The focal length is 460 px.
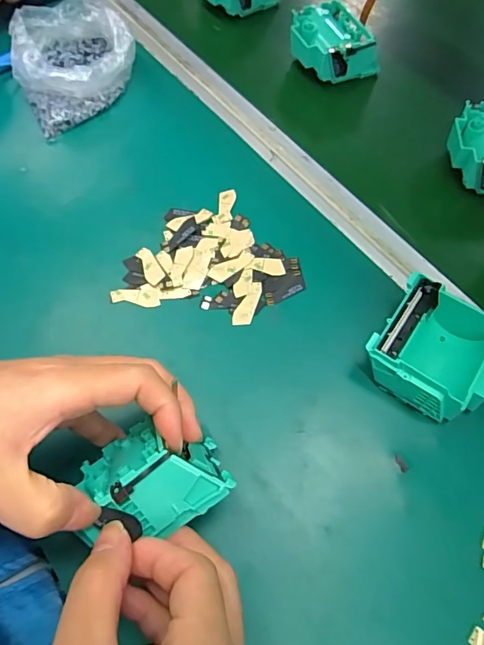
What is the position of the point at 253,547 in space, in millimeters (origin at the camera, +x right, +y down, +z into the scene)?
(7, 134, 272)

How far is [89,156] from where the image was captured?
423 millimetres

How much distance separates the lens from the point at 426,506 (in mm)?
283

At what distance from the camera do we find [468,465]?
0.969ft

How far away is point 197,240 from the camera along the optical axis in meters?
0.37

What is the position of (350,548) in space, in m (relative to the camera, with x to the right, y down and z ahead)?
(0.065, 0.136, 0.273)

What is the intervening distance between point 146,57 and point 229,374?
14.05 inches

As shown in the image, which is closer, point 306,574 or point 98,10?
point 306,574

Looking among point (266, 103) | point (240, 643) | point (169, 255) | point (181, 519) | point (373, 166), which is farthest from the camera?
point (266, 103)

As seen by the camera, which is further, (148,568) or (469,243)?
(469,243)

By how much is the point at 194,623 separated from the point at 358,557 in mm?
138

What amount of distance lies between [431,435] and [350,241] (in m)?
0.16

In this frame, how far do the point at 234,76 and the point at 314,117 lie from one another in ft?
0.36

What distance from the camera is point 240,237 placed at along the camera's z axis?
0.37m

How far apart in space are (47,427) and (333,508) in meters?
0.18

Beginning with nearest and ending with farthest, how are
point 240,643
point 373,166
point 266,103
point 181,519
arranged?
point 240,643
point 181,519
point 373,166
point 266,103

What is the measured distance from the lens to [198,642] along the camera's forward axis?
161 millimetres

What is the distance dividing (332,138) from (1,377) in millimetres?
363

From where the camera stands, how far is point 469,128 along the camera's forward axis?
0.40 metres

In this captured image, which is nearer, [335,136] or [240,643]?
[240,643]

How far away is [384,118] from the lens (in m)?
0.45

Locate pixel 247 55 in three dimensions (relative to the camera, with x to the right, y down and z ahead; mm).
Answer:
(6, -295, 512)

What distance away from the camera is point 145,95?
45.4 centimetres
